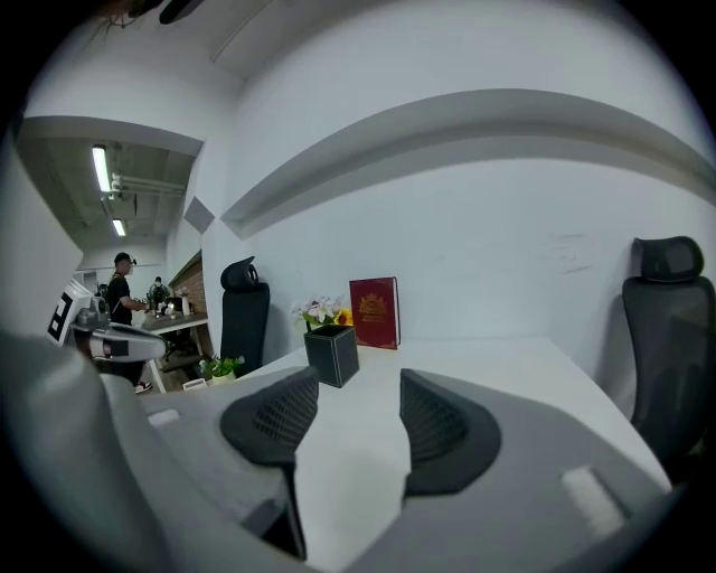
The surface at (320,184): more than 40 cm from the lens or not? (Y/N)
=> Y
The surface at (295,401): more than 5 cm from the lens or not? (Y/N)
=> Y
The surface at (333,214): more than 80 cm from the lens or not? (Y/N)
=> N
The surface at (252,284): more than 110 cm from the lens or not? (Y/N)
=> N
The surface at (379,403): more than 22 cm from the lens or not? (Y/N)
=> Y
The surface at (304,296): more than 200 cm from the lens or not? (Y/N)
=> N
